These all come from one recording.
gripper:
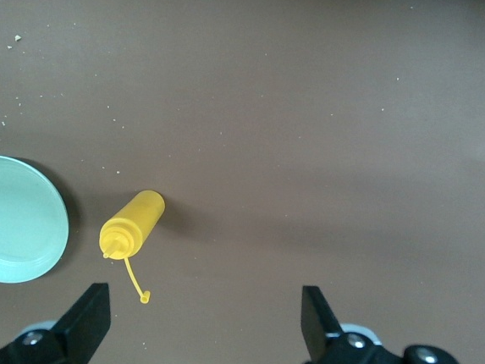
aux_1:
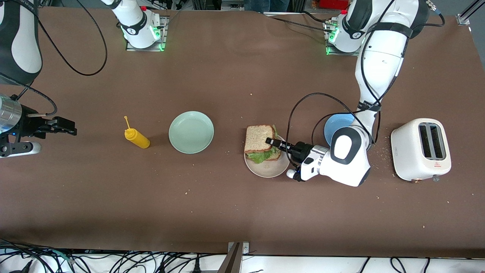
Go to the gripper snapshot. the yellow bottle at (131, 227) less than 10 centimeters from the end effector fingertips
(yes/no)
no

